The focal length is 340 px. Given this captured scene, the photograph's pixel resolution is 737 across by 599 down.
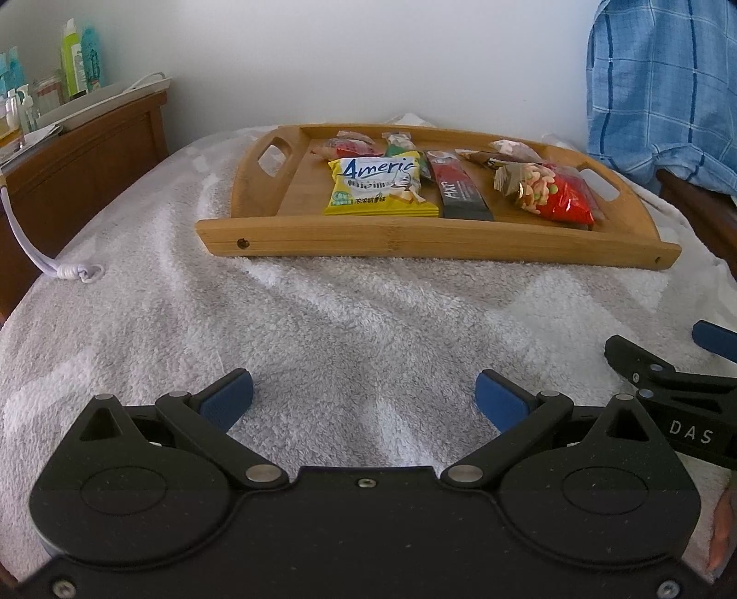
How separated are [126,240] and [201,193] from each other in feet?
0.285

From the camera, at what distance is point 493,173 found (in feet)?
1.045

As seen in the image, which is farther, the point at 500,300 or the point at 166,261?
the point at 166,261

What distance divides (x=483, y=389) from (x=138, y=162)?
60.7cm

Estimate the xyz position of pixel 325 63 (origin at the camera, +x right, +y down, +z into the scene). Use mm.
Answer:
(-73, -416, 522)

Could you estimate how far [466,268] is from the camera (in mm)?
211

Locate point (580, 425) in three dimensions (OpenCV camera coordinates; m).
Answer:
(0.062, 0.038, 0.080)

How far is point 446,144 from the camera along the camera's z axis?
1.266ft

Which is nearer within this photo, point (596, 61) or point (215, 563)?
point (215, 563)

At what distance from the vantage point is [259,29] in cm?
47.0

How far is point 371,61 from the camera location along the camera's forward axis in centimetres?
51.9

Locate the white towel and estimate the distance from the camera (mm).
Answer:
(323, 332), 176 mm

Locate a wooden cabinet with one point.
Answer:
[78, 152]

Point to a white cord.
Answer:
[60,267]

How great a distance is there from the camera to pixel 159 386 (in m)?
0.149

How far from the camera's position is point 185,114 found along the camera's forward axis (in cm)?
57.0

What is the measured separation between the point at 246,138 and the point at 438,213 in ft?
1.156

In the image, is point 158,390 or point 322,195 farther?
point 322,195

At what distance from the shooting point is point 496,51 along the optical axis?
481 mm

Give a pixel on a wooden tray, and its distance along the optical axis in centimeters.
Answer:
(415, 242), 20.7 centimeters

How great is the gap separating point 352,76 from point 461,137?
0.949 ft
